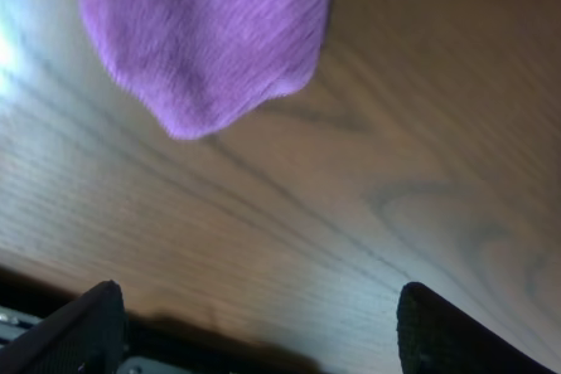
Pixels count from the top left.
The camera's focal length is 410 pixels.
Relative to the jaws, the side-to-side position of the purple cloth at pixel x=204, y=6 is 2.2 cm to the left.
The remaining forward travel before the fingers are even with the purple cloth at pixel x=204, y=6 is 11.1 cm.
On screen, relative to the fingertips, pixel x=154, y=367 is lower.
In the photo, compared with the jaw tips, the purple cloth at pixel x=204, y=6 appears higher.
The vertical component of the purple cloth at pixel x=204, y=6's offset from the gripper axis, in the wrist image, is 6.0 cm up.
